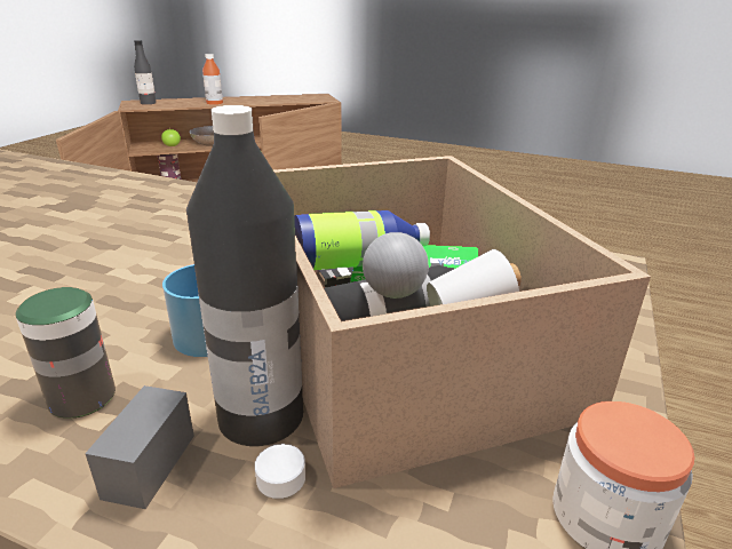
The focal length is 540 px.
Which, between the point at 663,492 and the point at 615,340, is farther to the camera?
the point at 615,340

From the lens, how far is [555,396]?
521 mm

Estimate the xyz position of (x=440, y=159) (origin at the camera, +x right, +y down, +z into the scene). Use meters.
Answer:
(0.112, -0.172, 0.803)

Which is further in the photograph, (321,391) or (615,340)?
(615,340)

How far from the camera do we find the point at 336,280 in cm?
73.1

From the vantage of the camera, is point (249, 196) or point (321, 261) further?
point (321, 261)

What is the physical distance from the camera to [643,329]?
2.342 feet

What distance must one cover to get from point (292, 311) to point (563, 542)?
297 mm

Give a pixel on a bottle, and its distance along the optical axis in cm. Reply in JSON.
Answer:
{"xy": [247, 285], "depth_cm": 43.6}

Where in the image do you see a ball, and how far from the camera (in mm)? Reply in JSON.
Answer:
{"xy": [395, 264], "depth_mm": 509}

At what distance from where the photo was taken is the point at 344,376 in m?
0.423

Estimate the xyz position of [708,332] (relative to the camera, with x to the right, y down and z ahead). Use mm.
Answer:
(1472, 248, 2301)

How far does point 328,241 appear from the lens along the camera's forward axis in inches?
24.72

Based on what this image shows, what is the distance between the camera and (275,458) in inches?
18.97

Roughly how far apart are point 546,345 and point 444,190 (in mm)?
399

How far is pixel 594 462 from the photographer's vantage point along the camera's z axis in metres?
0.401

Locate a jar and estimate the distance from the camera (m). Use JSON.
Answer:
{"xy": [622, 477], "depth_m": 0.386}

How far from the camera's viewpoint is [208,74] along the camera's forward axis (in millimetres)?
2081

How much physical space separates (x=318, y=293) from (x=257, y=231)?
0.238 ft

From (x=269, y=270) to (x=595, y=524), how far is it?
323 mm
